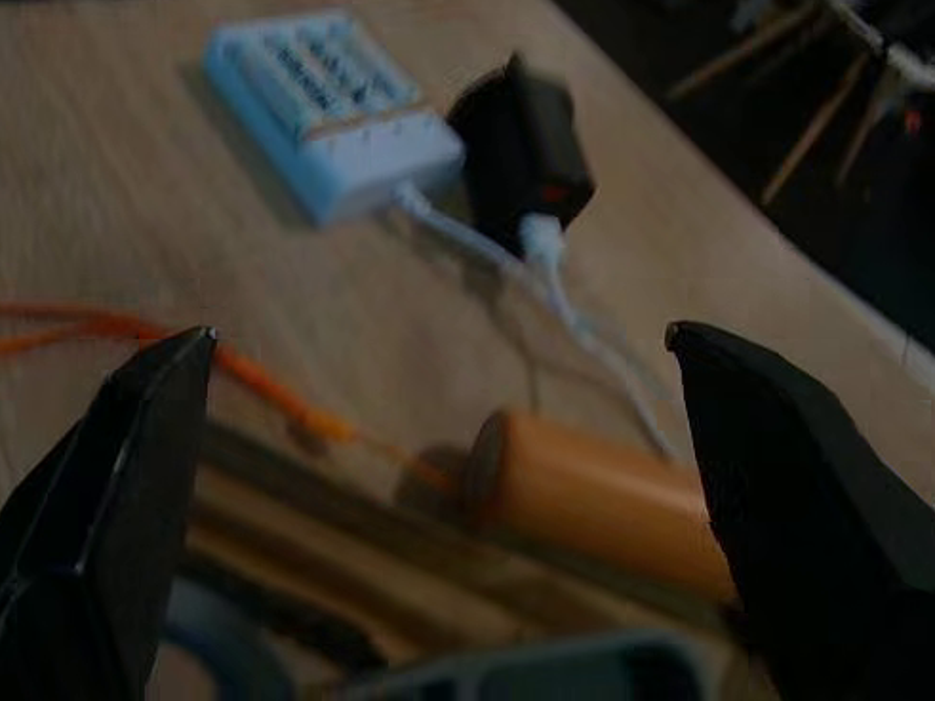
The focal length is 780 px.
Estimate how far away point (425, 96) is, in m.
0.301
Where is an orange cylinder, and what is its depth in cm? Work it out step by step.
Location: (583, 494)
Opposite edges: (592, 556), (629, 448)
Span in pixels = sqrt((629 - 592)^2 + (556 - 448)^2) = 114 px
Physical span: about 2.9 cm
Distance from the camera = focal length * physical span / span in pixels = 780 * 2.9 / 114 = 19.8 cm
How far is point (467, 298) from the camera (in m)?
0.251
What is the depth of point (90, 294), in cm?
20.0
